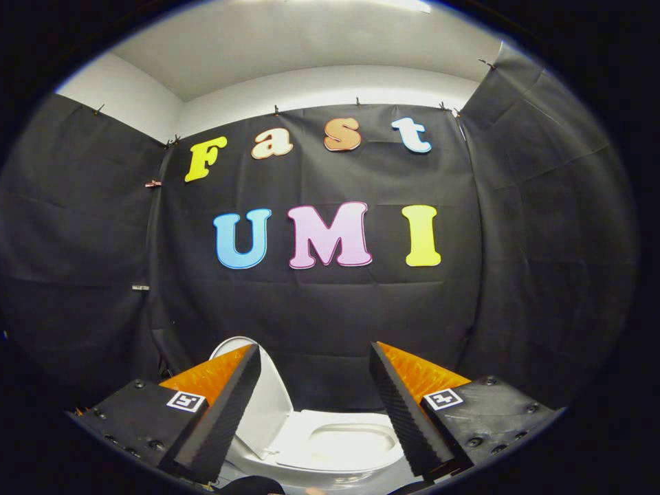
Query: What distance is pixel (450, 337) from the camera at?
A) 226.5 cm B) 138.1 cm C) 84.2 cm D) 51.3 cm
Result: C) 84.2 cm
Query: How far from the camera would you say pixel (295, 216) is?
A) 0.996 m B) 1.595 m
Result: A) 0.996 m
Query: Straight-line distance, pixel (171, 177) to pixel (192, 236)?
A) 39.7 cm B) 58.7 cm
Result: B) 58.7 cm
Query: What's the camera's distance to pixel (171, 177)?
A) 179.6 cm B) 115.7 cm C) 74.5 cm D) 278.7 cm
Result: B) 115.7 cm
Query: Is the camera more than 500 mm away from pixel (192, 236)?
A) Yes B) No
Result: A) Yes
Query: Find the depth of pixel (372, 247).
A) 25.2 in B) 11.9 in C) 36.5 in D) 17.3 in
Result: C) 36.5 in
